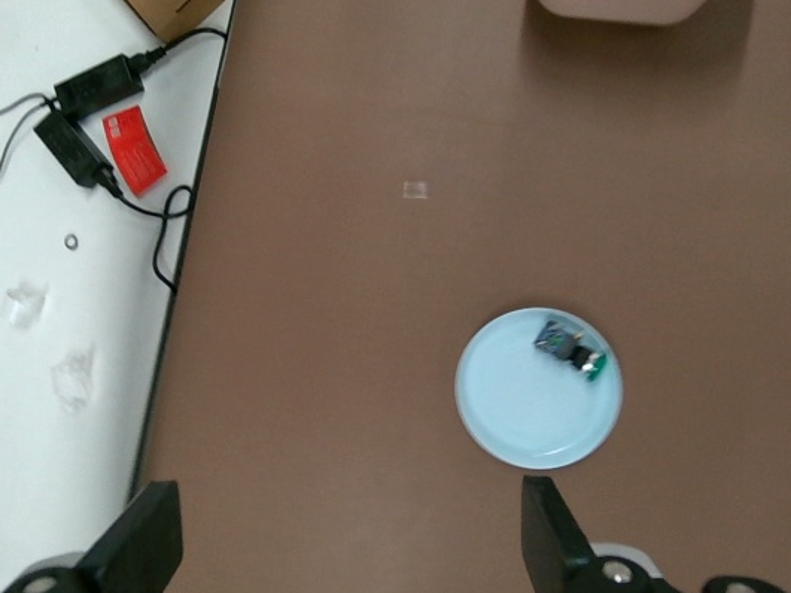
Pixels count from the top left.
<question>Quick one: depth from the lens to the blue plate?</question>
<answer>67.7 centimeters</answer>
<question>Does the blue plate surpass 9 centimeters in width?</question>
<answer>Yes</answer>
